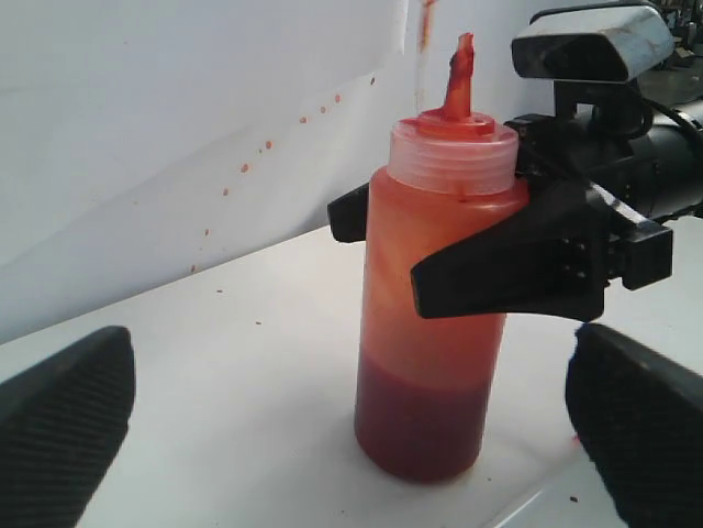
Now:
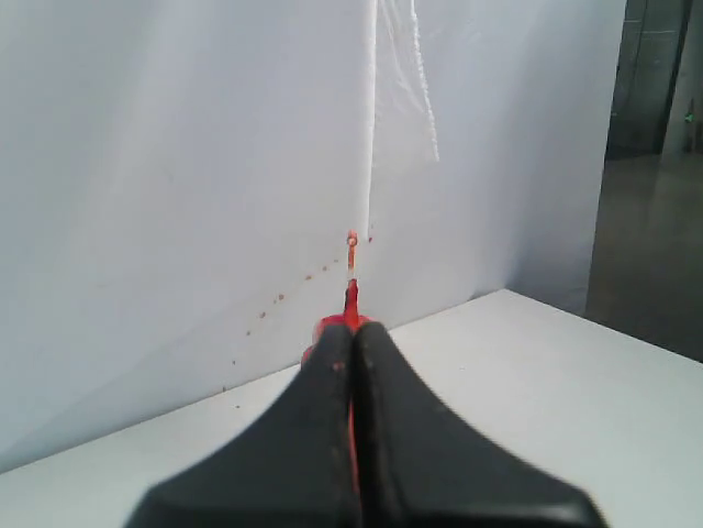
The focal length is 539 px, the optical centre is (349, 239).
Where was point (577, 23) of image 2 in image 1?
out of view
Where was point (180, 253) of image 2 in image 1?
[128, 50]
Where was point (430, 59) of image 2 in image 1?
out of view
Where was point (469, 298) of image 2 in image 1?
hidden
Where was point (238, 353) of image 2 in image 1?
[214, 220]
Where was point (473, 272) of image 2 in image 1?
hidden
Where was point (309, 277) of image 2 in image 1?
[304, 120]
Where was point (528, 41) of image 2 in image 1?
out of view
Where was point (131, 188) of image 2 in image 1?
out of view
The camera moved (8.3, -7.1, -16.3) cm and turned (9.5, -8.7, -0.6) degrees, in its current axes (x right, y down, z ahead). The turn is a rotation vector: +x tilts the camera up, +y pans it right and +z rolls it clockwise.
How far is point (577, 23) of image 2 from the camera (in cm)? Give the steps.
Same point in image 1: out of view, so can't triangulate
Depth by eye ~ 83.8 cm
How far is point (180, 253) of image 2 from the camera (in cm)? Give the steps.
Same point in image 1: (128, 50)
Lens distortion: small
Without the rotation = (128, 50) rotated by (-9.5, 8.7, 0.6) degrees = (227, 150)
Shift in y = 150 - 253 = -103 px
Pixels from centre = 150 - 239 = -89 px
Depth = (focal length * move down - pixels from centre * move ahead) / shift = (539 * (-7.1) - (-89) * (-16.3)) / (-103) = (-3826.9 - 1450.7) / (-103) = -5277.6 / (-103) = 51.2 cm
